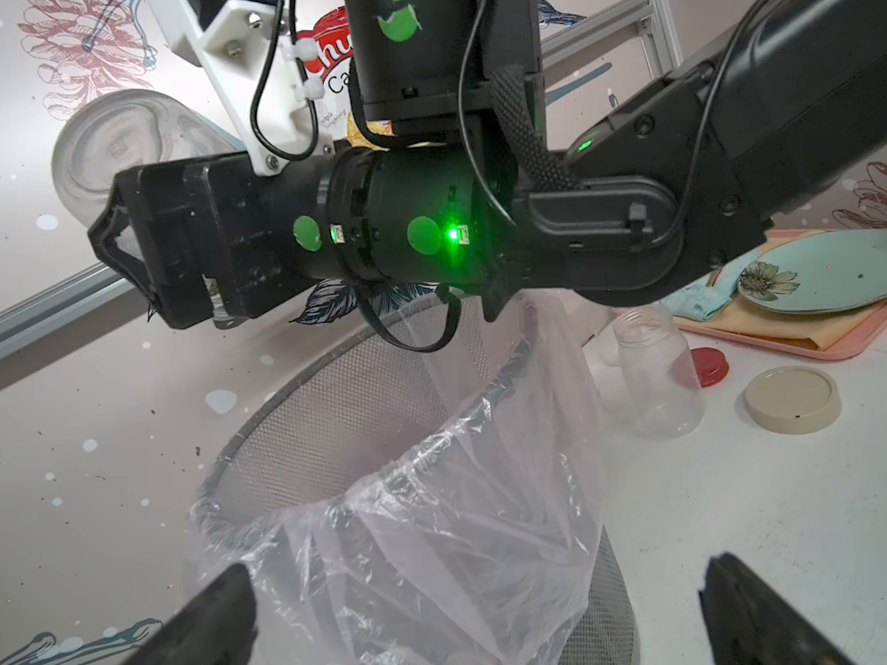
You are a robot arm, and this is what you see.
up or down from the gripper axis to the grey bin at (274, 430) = down
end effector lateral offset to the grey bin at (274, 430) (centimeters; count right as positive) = -15
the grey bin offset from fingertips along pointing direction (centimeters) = 22
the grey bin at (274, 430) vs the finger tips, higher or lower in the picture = higher
